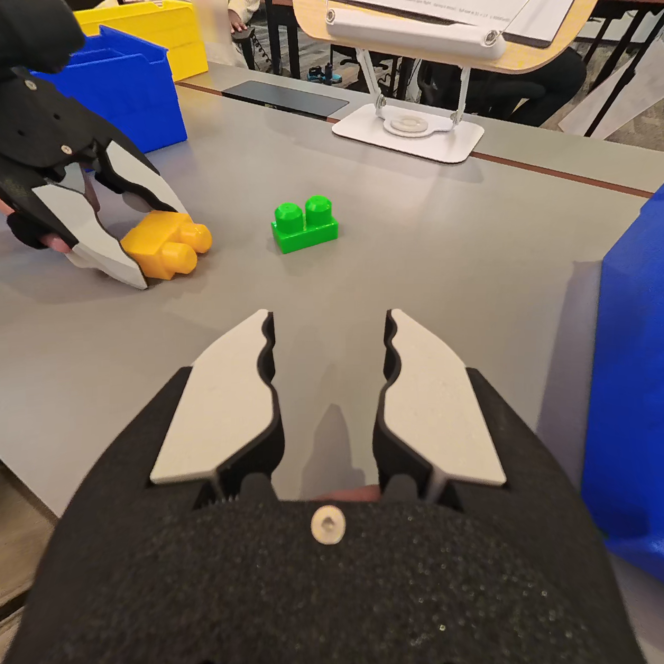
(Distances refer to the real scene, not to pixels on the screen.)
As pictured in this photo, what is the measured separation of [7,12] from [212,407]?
21.7cm

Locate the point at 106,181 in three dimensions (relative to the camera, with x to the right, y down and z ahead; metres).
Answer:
(-0.206, -0.137, 0.255)

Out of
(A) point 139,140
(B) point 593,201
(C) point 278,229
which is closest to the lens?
(C) point 278,229

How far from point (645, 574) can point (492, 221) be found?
0.32 meters

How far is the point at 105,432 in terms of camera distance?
0.18 metres

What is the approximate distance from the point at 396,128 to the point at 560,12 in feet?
0.72

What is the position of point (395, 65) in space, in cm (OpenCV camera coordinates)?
(41.6, -175.6, 183.8)

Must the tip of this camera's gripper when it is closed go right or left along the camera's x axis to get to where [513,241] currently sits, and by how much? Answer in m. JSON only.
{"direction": "right", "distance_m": 0.200}

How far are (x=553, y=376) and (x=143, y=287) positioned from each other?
13.72 inches

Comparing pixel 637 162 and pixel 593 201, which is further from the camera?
pixel 637 162

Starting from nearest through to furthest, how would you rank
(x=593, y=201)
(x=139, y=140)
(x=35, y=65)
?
(x=35, y=65) → (x=593, y=201) → (x=139, y=140)

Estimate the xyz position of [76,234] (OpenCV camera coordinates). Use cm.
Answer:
(-19.3, -7.3, 21.0)

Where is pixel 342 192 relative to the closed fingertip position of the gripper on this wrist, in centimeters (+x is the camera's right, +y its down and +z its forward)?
(1.5, -17.2, 21.7)

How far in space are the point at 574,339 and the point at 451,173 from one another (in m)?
0.29

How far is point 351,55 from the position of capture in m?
2.19

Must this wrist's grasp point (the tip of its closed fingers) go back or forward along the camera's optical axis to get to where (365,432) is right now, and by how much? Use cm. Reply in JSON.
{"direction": "forward", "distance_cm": 4.3}

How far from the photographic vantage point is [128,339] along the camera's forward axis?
0.741 feet

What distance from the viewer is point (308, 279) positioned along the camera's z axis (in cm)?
26.9

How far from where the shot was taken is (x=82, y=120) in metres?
0.22

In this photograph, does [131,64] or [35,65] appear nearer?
[35,65]

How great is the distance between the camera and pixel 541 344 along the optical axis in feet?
0.75

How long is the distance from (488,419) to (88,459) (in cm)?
22.5

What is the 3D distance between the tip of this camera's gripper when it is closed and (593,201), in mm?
427

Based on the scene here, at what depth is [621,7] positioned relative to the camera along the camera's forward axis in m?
1.35

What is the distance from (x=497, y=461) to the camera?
64 millimetres

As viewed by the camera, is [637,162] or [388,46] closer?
[388,46]

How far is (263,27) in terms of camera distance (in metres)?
3.42
